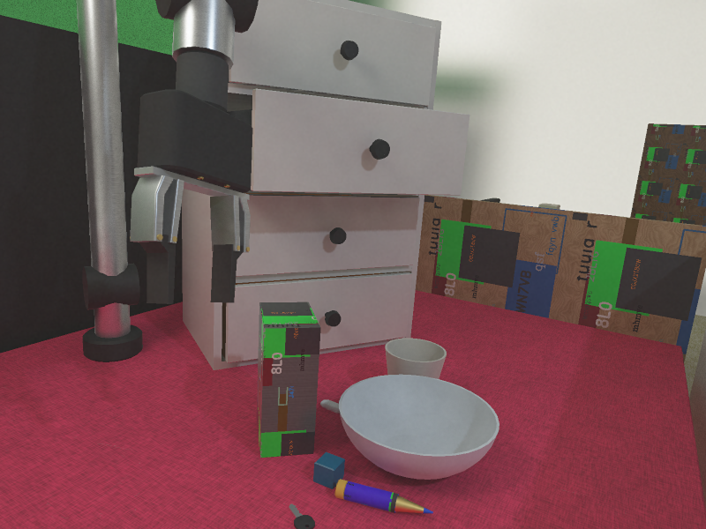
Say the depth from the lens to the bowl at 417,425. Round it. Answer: 0.67 m
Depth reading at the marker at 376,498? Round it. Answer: 0.51 m
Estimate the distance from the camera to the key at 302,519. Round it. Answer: 0.49 m
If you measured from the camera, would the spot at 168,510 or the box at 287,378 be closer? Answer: the spot at 168,510
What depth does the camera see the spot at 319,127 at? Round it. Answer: 0.67 m
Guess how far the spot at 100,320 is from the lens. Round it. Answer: 0.81 m
